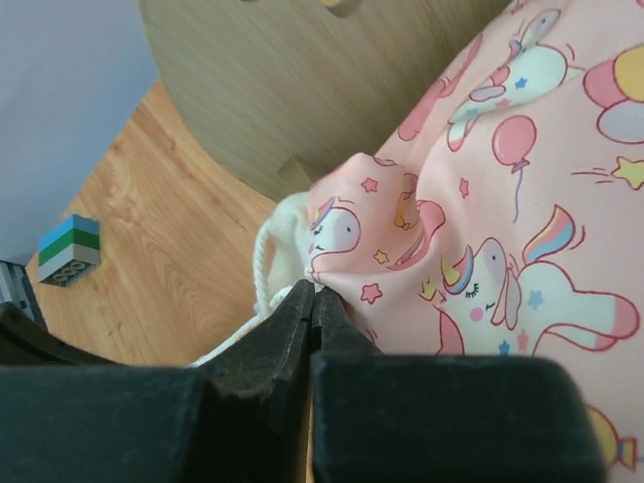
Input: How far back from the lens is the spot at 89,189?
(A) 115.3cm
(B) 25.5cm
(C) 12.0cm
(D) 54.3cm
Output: (D) 54.3cm
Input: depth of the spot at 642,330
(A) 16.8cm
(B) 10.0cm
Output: (B) 10.0cm
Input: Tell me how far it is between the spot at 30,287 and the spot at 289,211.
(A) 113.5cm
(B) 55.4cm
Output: (B) 55.4cm
